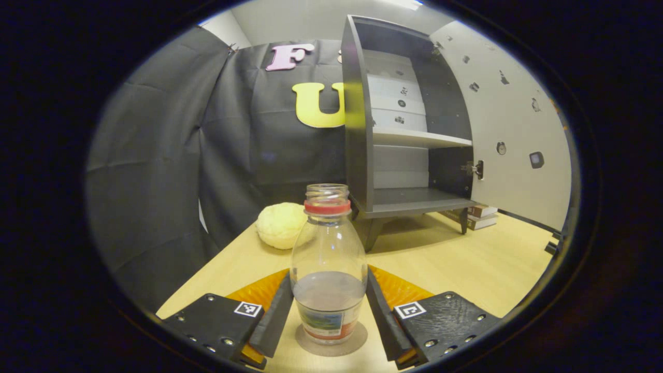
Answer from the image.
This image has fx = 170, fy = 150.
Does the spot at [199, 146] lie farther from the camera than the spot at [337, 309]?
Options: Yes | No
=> Yes
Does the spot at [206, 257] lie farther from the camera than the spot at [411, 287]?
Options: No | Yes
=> Yes
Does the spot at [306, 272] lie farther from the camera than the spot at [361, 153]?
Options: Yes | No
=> No
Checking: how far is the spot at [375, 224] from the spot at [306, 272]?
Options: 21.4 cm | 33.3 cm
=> 33.3 cm
